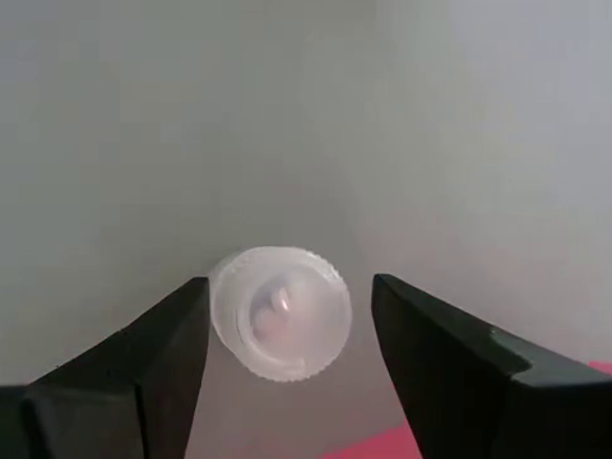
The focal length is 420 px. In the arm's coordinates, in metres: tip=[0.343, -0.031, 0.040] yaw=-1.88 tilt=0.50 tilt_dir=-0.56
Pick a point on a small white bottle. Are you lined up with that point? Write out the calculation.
Small white bottle: at (279, 313)
Going straight down, the gripper lands at: (300, 296)
Error right in the picture ~ -0.008 m
Error up in the picture ~ -0.004 m
Picture right, in the arm's axes = (cos(yaw), sin(yaw)) = (cos(-1.88), sin(-1.88)) = (-0.304, -0.953)
Picture up, in the arm's axes = (-sin(yaw), cos(yaw)) = (0.953, -0.304)
Move = error right * picture right + error up * picture up = -0.008 * (-0.304, -0.953) + (-0.004) * (0.953, -0.304) = (-0.001, 0.009) m
Goal = tip + move = (0.343, -0.031) + (-0.001, 0.009) = (0.342, -0.022) m
Length of the move = sqrt((-0.001)**2 + 0.009**2) = 0.009 m
Lined up (within 0.02 m)? 0.009 < 0.02, so yes
